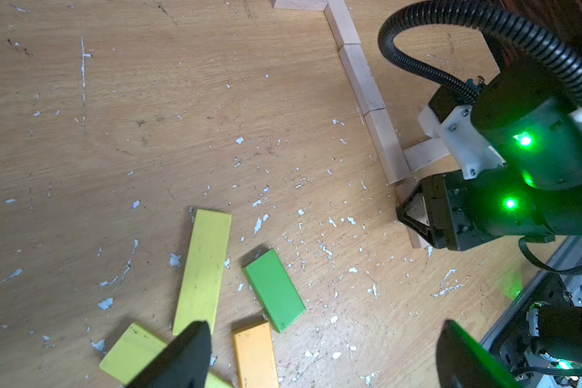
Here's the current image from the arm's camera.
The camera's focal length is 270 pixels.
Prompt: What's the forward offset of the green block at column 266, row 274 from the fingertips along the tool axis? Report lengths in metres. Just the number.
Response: 0.115

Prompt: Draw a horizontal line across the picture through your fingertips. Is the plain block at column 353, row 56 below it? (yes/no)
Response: no

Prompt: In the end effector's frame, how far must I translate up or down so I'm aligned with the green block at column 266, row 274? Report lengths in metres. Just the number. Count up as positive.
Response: -0.088

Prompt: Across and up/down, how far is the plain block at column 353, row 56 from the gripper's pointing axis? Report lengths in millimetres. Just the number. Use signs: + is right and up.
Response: [48, 60]

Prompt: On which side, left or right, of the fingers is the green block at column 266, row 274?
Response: left

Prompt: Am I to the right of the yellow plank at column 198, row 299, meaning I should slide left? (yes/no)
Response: yes

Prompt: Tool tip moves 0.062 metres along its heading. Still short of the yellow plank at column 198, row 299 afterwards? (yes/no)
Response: yes

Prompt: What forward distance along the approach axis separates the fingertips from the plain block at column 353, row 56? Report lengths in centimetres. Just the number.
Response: 32.6

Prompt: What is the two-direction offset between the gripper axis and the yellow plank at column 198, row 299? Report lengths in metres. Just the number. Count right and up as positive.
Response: [-0.092, -0.086]

